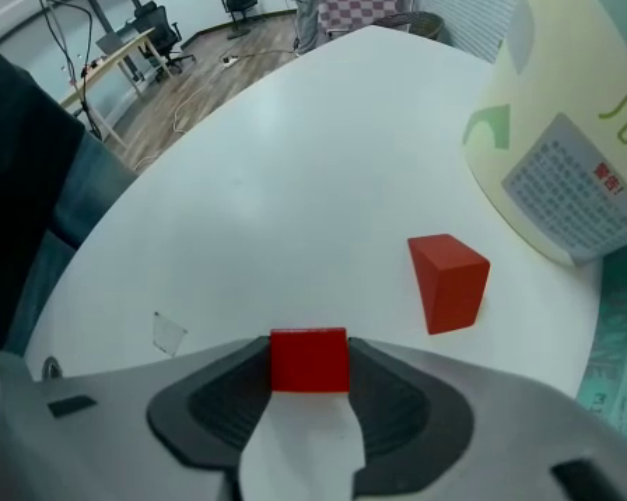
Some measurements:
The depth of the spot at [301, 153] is 6.3 inches.
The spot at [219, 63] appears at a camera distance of 77.0 inches.
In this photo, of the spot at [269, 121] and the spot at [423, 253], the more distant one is the spot at [269, 121].
